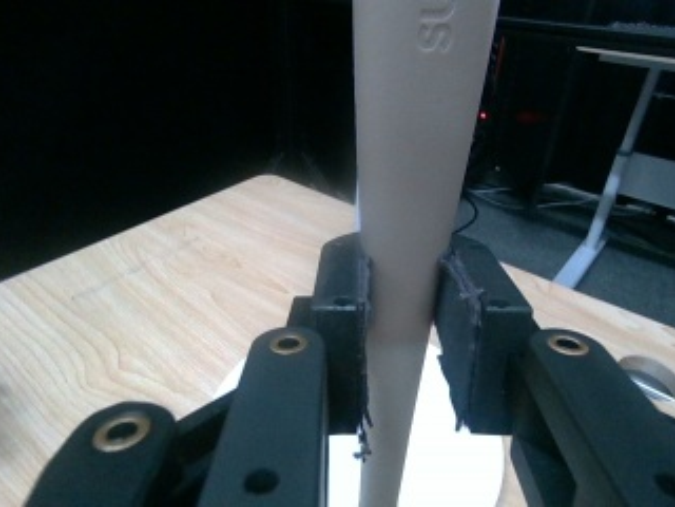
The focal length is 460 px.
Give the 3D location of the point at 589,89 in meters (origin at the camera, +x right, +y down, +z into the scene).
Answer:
(0.986, -0.640, 1.743)

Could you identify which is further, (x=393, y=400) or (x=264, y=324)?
(x=264, y=324)

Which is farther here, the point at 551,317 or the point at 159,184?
the point at 159,184

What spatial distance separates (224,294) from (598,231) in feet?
4.954

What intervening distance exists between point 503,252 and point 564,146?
0.630m

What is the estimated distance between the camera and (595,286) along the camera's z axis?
1.458 meters

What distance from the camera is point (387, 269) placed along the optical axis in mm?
90

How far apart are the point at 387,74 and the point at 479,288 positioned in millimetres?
39

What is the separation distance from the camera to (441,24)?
6.4cm

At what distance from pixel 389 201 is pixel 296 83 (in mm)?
1370

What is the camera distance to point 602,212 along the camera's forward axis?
1.528m

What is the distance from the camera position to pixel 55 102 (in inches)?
46.04

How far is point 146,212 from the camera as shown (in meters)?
1.472

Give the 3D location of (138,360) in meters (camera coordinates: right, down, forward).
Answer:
(-0.167, 0.090, 0.391)

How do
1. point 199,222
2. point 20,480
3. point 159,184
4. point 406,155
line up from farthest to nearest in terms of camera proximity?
point 159,184 > point 199,222 > point 20,480 > point 406,155

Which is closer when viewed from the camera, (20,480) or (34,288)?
(20,480)

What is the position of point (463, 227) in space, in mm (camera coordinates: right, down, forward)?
(499, -105, 1802)

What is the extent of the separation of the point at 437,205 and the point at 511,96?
82.51 inches

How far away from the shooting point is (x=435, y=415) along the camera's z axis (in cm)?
33.5

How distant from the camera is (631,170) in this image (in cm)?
142.9

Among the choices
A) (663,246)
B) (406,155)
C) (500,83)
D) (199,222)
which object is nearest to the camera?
(406,155)

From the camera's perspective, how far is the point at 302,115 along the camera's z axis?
4.702ft

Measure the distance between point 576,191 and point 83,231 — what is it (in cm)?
188.4
